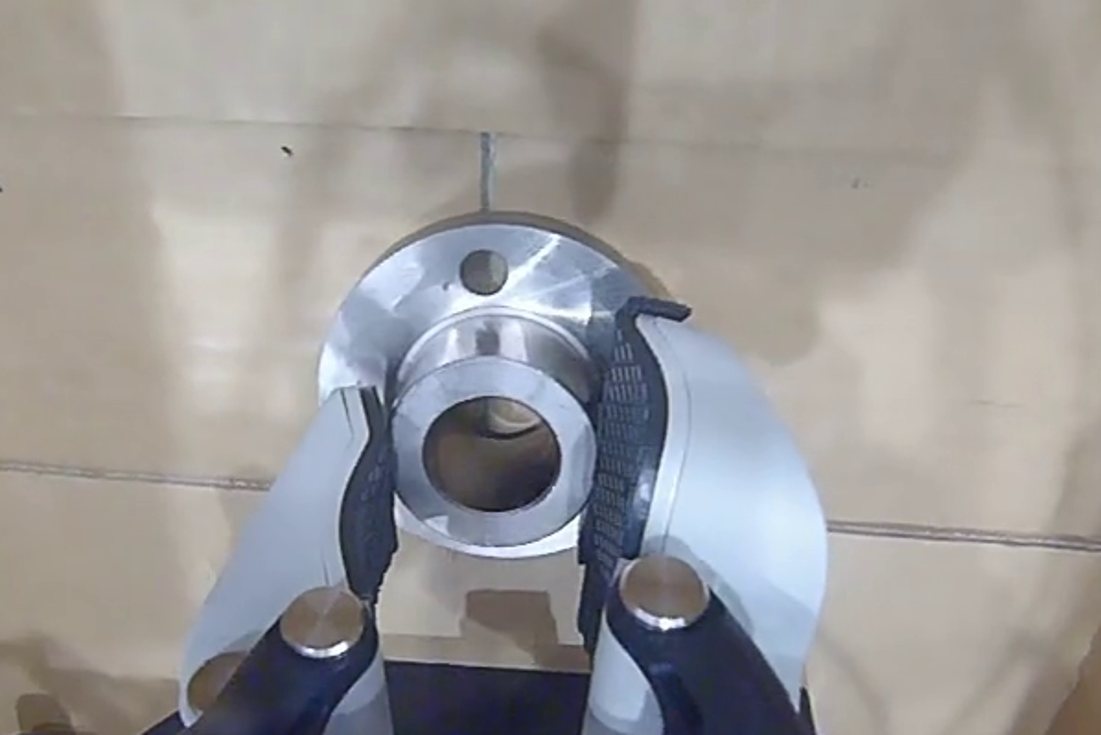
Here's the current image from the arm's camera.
Prompt: Would you say the silver metal flange located at (479, 328) is wider than 3.4 in? (Y/N)
Response: N

Prompt: Depth to the silver metal flange located at (479, 328), please. Answer in inches. A rough figure will do.
Response: 5 in

